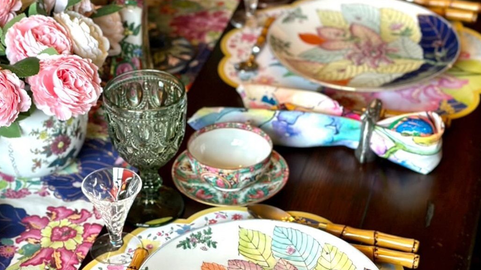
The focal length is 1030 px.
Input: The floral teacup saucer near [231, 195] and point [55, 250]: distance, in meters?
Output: 0.22 m
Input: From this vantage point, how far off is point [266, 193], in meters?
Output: 1.22 m
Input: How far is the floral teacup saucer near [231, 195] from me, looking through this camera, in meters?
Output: 1.22 m
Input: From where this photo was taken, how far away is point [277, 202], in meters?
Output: 1.25 m
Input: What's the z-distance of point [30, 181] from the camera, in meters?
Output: 1.29 m
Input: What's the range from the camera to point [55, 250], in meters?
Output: 1.19 m
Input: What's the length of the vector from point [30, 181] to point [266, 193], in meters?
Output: 0.30 m
